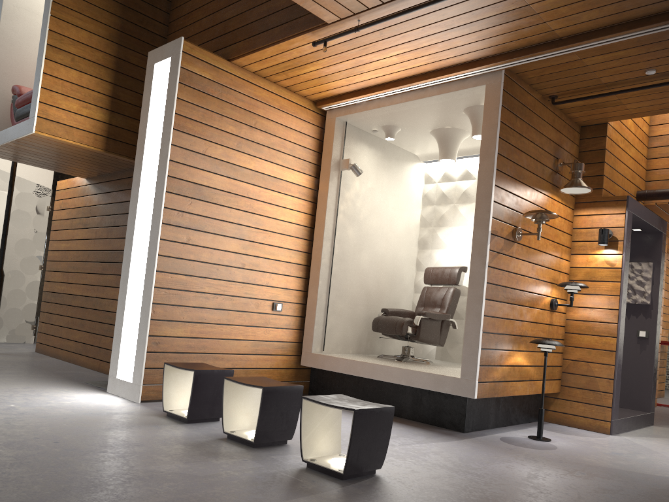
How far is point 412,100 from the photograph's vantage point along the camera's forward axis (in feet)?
17.6

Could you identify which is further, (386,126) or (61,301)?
(61,301)

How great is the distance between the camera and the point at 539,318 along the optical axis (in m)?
5.43

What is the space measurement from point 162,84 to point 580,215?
4254mm

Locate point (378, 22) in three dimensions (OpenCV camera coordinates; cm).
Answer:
(32, -184, 415)

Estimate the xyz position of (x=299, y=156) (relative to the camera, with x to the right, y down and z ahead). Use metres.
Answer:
(-0.36, -1.26, 5.92)

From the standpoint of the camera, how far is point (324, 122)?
243 inches

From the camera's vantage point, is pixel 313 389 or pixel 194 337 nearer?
pixel 194 337

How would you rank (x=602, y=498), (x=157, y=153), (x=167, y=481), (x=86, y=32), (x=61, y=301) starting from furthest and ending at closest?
(x=61, y=301) > (x=86, y=32) > (x=157, y=153) > (x=602, y=498) > (x=167, y=481)

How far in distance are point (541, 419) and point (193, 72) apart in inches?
166

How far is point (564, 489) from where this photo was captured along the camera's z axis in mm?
3361

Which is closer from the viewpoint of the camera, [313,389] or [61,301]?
[313,389]

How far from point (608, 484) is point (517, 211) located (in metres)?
2.37

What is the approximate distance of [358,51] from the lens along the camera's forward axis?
15.7 ft

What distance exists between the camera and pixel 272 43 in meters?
4.86

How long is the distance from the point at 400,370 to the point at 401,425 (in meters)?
0.48

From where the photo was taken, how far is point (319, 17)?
14.7 feet

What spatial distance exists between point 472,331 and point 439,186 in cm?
287

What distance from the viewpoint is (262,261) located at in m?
5.61

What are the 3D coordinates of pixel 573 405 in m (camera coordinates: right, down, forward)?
(2.38, 1.25, 5.75)

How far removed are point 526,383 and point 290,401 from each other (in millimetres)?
2566

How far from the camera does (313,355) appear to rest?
5869 millimetres

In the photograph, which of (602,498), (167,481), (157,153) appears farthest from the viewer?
(157,153)
